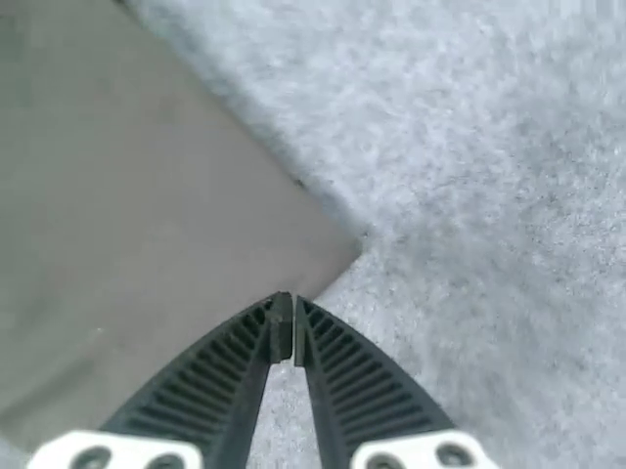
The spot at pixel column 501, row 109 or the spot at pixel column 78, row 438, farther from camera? The spot at pixel column 501, row 109 is further.
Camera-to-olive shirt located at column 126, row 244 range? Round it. Roughly 19 cm from the viewpoint.
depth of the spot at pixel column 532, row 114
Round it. 20 cm.
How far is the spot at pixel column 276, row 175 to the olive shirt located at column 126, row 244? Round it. I get 7 cm.
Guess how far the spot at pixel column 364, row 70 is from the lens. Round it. The camera is 19 cm from the spot at pixel column 364, row 70.
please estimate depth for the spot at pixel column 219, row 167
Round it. The spot at pixel column 219, row 167 sits about 19 cm away.
